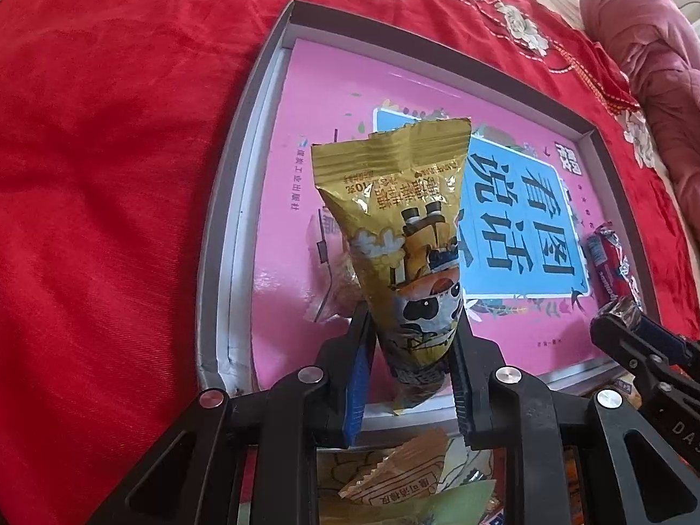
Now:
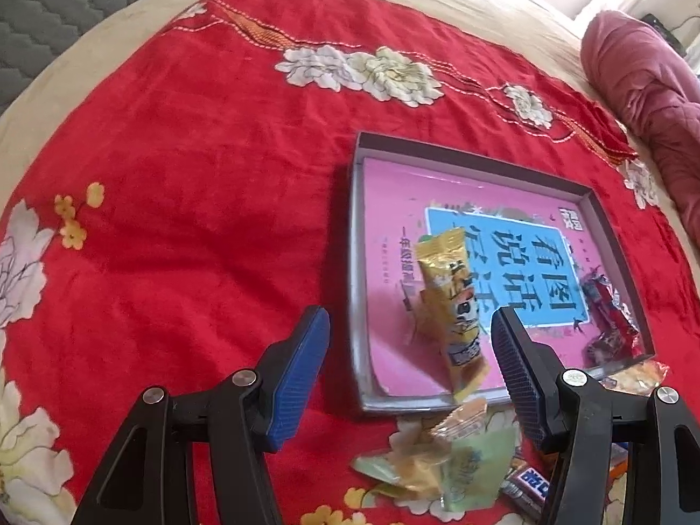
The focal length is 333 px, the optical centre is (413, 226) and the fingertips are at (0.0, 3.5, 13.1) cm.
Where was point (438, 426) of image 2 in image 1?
[359, 482]
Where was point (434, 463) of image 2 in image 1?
out of view
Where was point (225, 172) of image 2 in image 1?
[101, 52]
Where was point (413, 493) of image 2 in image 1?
out of view
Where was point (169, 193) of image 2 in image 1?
[33, 85]
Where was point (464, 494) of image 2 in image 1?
out of view
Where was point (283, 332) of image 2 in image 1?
[117, 280]
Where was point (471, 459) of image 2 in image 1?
out of view
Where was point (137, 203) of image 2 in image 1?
[1, 103]
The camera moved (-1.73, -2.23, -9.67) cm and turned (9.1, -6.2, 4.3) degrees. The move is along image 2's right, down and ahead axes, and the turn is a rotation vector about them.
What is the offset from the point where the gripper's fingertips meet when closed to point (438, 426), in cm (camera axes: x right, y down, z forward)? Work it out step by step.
Same point in image 1: (359, 482)
Lens distortion: too large to triangulate
Depth: about 16.0 cm
Right of the camera: about 1.4 cm
Down from the camera: about 11.0 cm
Offset = (right, down, depth) - fingertips = (1.4, 11.0, 16.0) - (0.0, 3.5, 13.1) = (1.4, 7.5, 2.9) cm
Would closing now pinch that exact spot? no
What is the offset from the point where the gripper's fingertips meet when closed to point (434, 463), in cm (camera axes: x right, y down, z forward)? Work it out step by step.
Same point in image 1: out of view, so can't triangulate
Depth: about 15.6 cm
Right of the camera: about 1.2 cm
Down from the camera: about 13.6 cm
Offset = (right, down, depth) - fingertips = (1.2, 13.6, 15.6) - (0.0, 3.5, 13.1) = (1.2, 10.1, 2.5) cm
Would closing now pinch that exact spot? no
